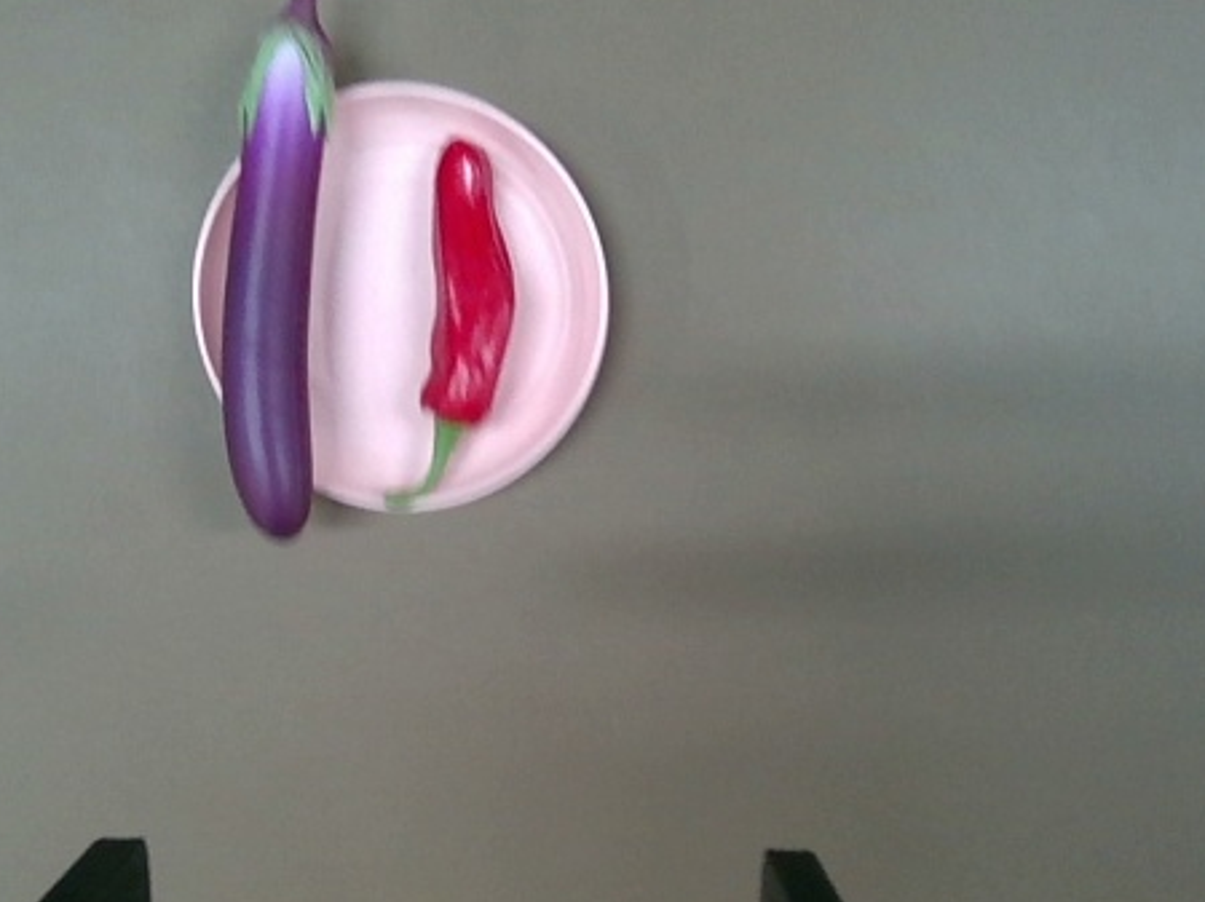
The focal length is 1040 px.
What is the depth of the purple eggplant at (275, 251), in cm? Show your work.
Physical size ≈ 23.1 cm
Opposite edges: (261, 528), (289, 1)
Size in the image = sqrt((289 - 261)^2 + (528 - 1)^2) = 528 px
Depth = focal length * physical size / size in the image = 1040 * 23.1 / 528 = 45.5 cm
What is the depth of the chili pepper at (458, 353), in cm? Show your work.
Physical size ≈ 15.5 cm
Opposite edges: (440, 481), (487, 158)
Size in the image = sqrt((487 - 440)^2 + (481 - 158)^2) = 326 px
Depth = focal length * physical size / size in the image = 1040 * 15.5 / 326 = 49.4 cm
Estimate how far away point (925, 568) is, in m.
0.54
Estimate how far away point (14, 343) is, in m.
0.52
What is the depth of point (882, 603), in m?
0.55
